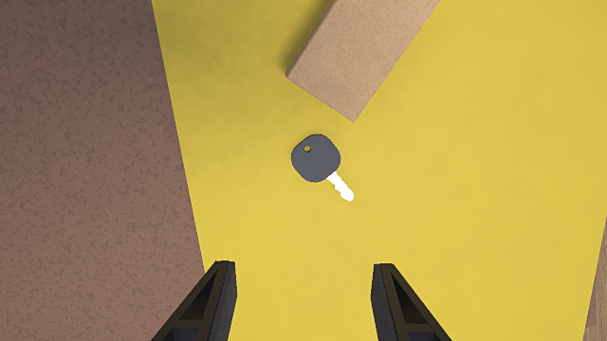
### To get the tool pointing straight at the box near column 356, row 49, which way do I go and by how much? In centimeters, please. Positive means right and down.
[2.5, -4.1]

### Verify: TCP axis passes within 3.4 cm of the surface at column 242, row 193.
no

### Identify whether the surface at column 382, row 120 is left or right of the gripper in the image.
right

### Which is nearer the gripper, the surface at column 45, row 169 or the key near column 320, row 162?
key near column 320, row 162

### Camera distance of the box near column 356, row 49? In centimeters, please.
20.8

